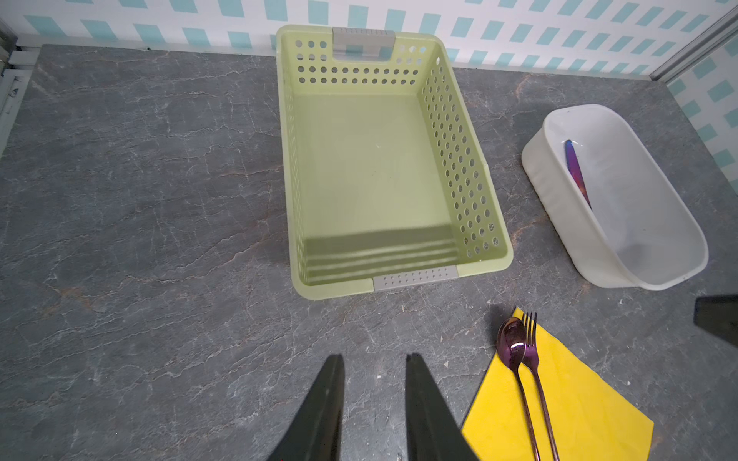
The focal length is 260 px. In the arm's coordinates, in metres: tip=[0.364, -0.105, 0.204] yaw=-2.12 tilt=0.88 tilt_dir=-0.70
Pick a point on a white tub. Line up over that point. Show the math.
White tub: at (539, 168)
Spot straight below the gripper: (337, 351)
Offset right in the image ≈ 0.270 m
Offset up in the image ≈ 0.217 m
Image right, in the arm's axes = (cos(yaw), sin(yaw)) = (cos(-2.12), sin(-2.12)) = (-0.522, -0.853)
Image up, in the arm's axes = (-sin(yaw), cos(yaw)) = (0.853, -0.522)
Move = offset right · image right + offset up · image up = 0.270 · (-0.522, -0.853) + 0.217 · (0.853, -0.522) = (0.044, -0.344) m
Target = tip + move = (0.364, -0.105) + (0.044, -0.344) = (0.408, -0.449) m
Distance to move = √(0.044² + (-0.344)²) = 0.347 m
Lined up already (within 0.02 m)? 0.347 ≥ 0.02, so no
